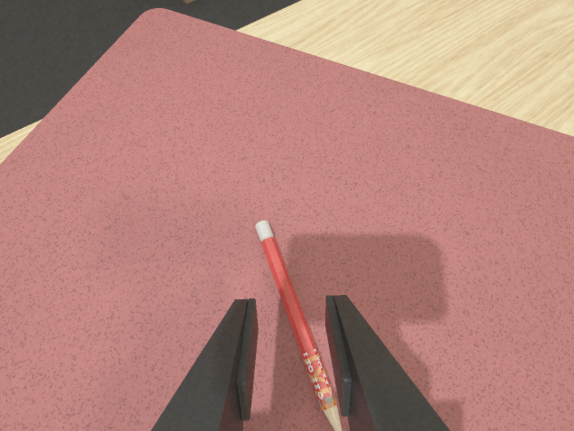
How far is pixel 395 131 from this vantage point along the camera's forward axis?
0.688 feet

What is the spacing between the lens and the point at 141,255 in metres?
0.170

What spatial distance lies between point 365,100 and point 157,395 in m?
0.214

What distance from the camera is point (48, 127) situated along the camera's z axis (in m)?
0.202

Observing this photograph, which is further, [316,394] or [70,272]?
[70,272]

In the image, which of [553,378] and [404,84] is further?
[404,84]

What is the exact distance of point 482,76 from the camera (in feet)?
0.770

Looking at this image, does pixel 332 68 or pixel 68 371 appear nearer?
pixel 68 371

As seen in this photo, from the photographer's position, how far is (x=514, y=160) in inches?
7.99

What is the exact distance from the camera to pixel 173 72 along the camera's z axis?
0.738 feet

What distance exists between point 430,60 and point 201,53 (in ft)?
0.572

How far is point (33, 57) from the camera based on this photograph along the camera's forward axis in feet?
3.936

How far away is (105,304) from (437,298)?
172 mm

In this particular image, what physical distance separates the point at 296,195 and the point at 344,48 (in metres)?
0.135

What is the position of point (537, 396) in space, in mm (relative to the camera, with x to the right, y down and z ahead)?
(119, 86, 148)

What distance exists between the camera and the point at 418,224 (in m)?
0.182

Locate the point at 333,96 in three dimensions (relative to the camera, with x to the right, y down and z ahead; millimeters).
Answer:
(33, -84, 220)

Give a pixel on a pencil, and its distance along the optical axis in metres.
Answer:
(299, 325), 0.151 metres
